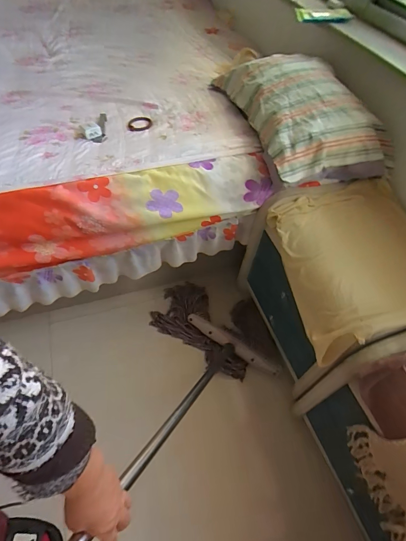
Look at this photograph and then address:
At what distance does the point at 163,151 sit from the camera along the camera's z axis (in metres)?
0.905

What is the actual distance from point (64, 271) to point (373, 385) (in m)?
0.802

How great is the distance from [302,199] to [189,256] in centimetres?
37.3

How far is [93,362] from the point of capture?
3.600ft

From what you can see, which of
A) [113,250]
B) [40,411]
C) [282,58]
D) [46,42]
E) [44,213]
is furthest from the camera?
[46,42]

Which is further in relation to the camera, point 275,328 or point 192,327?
point 192,327

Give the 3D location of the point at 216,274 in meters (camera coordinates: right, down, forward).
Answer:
(0.052, 0.014, 1.277)

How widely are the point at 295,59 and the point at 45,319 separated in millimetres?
1167

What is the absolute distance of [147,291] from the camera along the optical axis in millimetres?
1216

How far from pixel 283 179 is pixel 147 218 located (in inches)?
14.32

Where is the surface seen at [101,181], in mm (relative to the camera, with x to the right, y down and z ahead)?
(-257, -225, 819)

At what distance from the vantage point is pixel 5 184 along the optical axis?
775 mm

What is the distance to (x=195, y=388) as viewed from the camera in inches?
29.70

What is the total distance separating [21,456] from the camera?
0.292 m

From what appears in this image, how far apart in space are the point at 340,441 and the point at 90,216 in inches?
34.19

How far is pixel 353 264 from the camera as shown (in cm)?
80.0

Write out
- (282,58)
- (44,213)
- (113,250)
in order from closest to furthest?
(44,213) → (113,250) → (282,58)

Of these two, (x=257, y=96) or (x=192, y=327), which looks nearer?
(x=257, y=96)

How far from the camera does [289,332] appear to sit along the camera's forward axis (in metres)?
0.958

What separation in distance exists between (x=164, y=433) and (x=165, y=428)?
13mm

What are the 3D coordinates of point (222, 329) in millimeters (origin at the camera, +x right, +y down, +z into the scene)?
(67, 204, 1122)

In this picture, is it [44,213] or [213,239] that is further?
[213,239]

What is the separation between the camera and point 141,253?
37.65 inches
